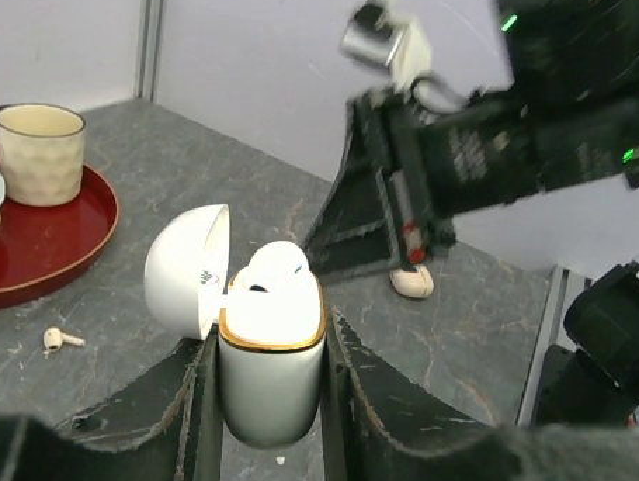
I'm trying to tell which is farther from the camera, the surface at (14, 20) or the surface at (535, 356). The surface at (14, 20)
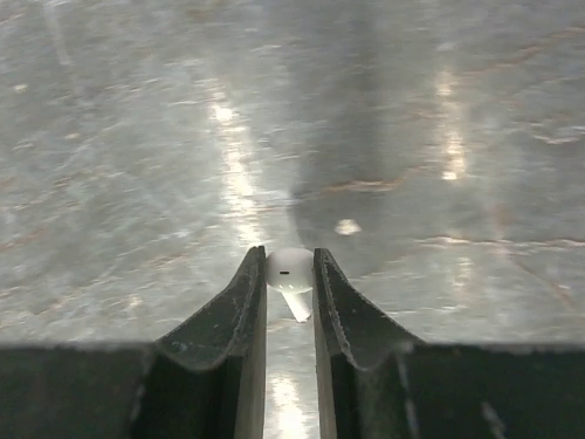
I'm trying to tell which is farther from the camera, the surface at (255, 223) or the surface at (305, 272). The surface at (255, 223)
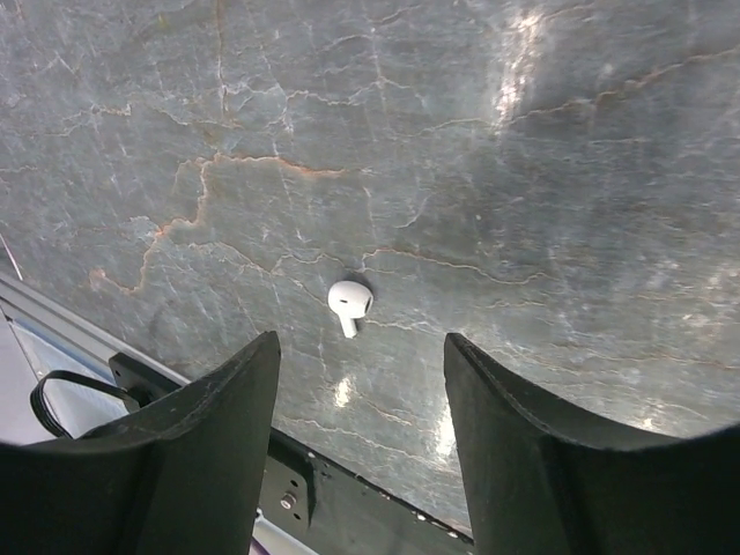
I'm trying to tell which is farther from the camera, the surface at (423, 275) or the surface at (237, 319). The surface at (237, 319)
